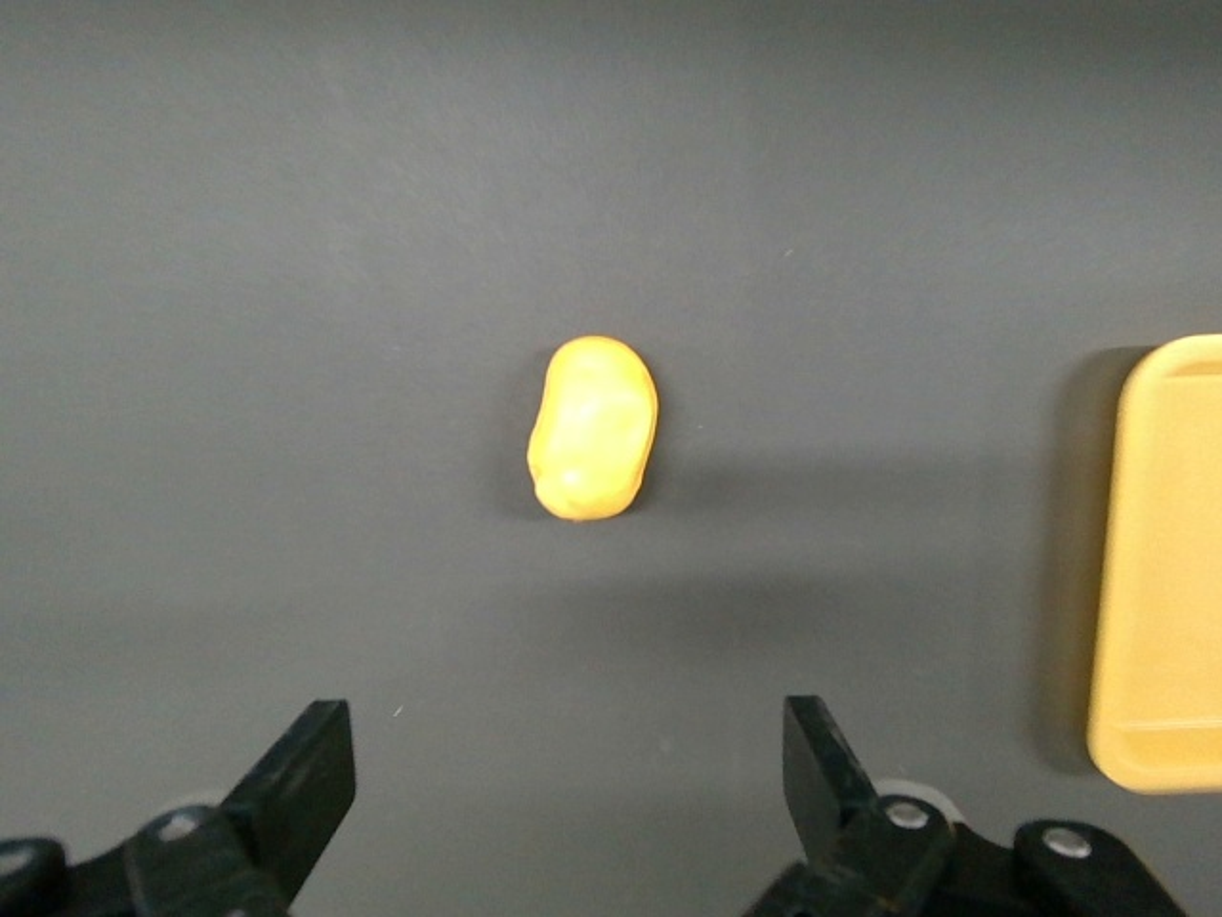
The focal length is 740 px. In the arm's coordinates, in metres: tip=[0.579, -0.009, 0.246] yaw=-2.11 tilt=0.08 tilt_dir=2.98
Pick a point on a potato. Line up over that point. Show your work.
Potato: pixel (596, 430)
Spot straight below the gripper: (585, 520)
Error right in the image ≈ 0.007 m
Error up in the image ≈ 0.047 m
Image right, in the arm's axes = (cos(yaw), sin(yaw)) = (cos(-2.11), sin(-2.11)) = (-0.513, -0.858)
Image up, in the arm's axes = (-sin(yaw), cos(yaw)) = (0.858, -0.513)
Move = error right × image right + error up × image up = 0.007 × (-0.513, -0.858) + 0.047 × (0.858, -0.513) = (0.037, -0.030) m
Goal = tip + move = (0.579, -0.009) + (0.037, -0.030) = (0.616, -0.039) m
Distance to move = √(0.037² + (-0.030)²) = 0.048 m
Lined up already (within 0.02 m)? 0.048 ≥ 0.02, so no
